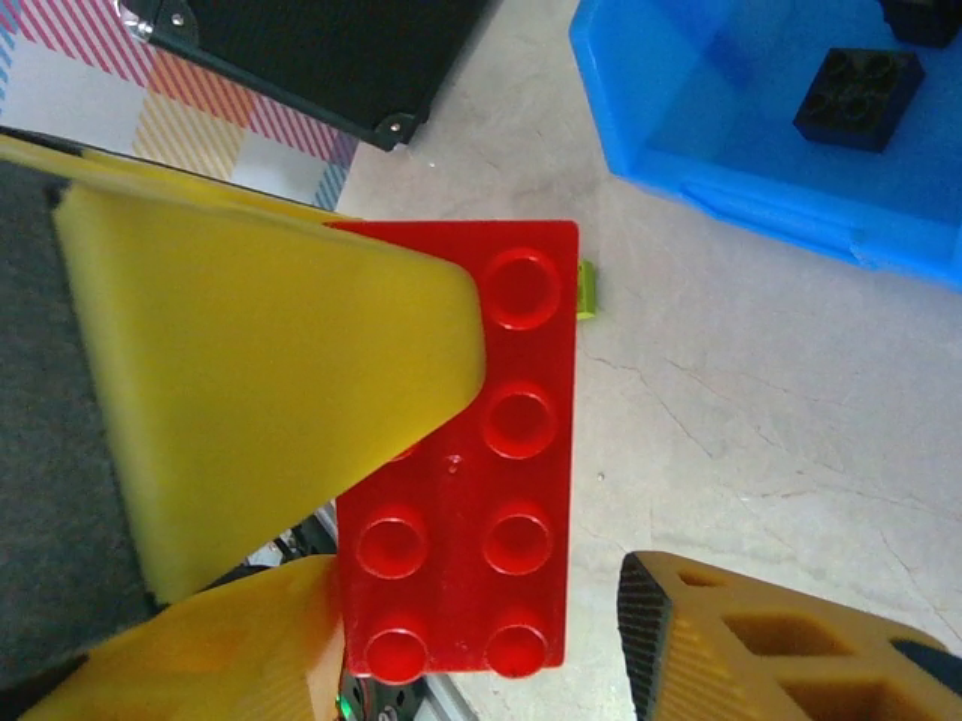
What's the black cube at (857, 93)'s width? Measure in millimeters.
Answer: 36 millimeters
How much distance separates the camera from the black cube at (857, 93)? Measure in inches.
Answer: 9.0 inches
